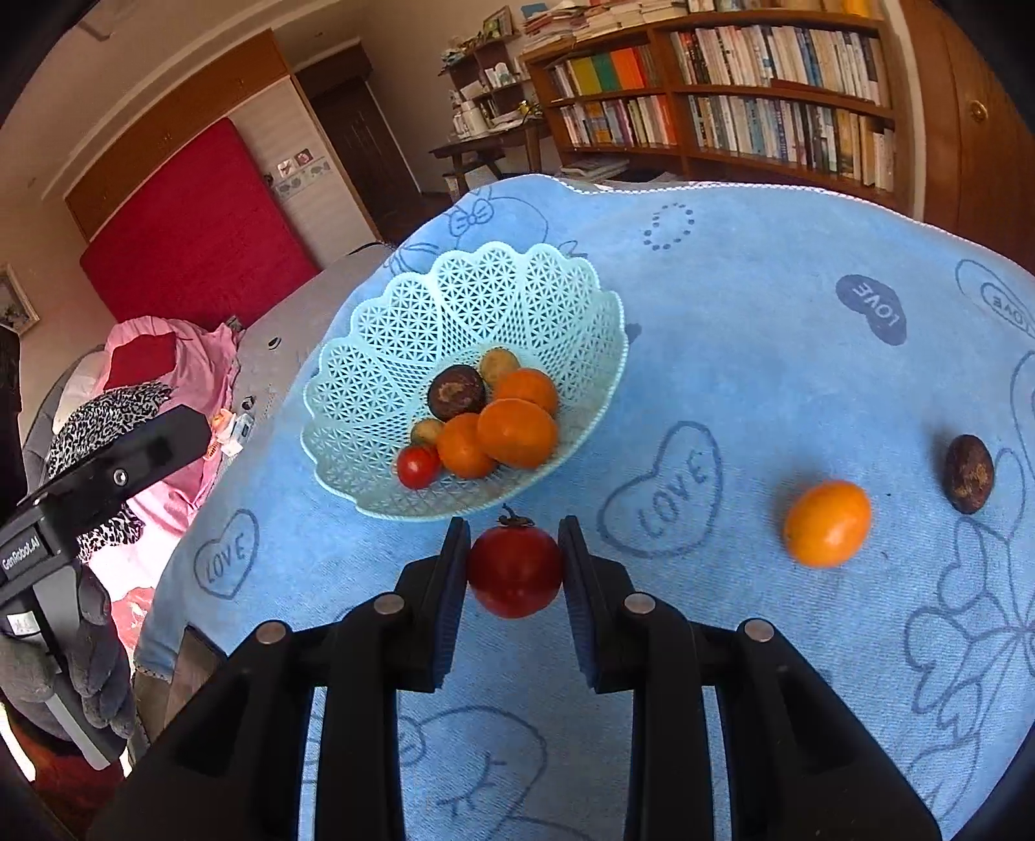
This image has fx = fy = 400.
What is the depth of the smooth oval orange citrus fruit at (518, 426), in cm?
20.0
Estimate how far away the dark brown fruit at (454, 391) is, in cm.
26.9
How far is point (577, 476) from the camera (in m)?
0.216
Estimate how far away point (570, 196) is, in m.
0.401
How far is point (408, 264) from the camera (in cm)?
34.3
